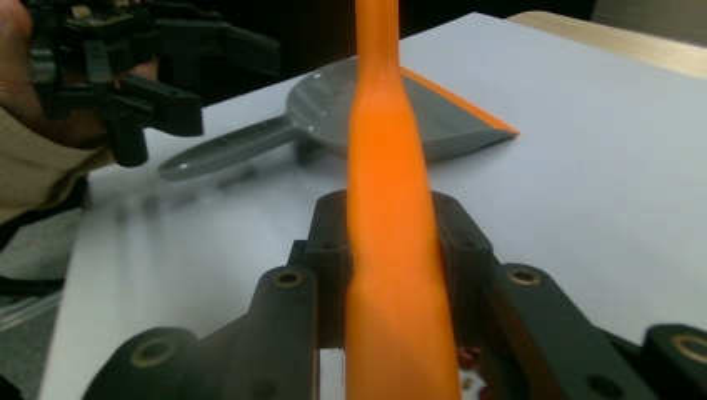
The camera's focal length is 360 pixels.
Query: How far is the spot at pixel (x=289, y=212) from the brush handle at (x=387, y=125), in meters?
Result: 0.18 meters.
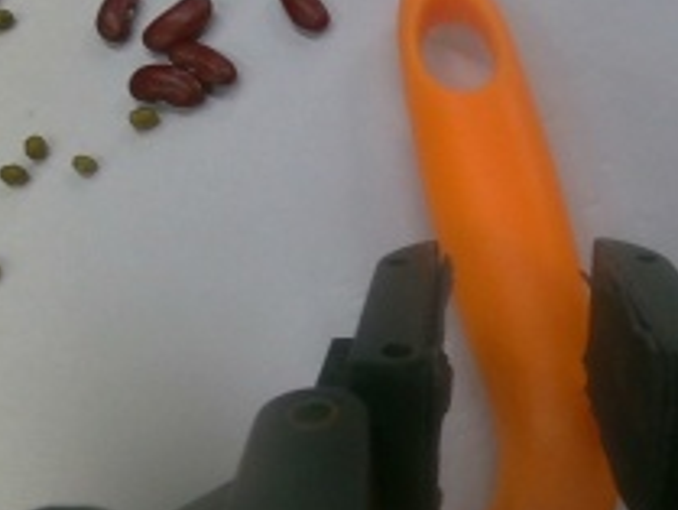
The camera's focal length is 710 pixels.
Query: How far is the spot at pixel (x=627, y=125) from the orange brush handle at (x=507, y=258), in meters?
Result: 0.06 meters.
